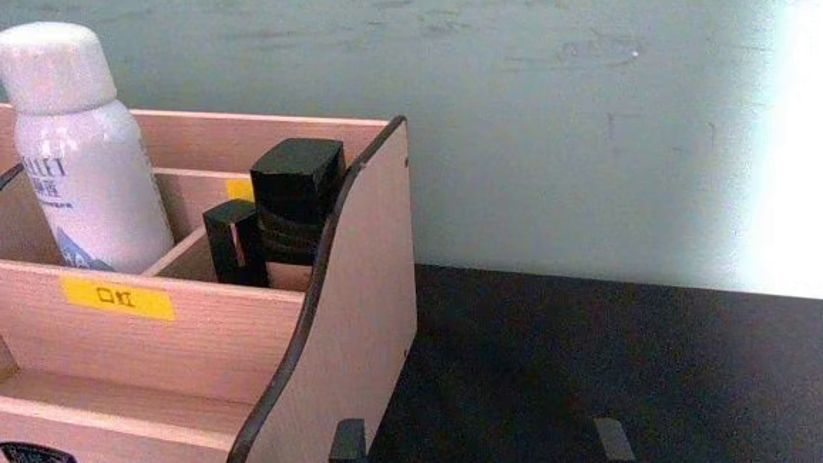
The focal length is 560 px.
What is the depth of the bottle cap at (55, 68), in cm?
20.1
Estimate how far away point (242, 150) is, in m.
0.308
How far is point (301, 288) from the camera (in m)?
0.232
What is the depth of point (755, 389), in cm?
30.3
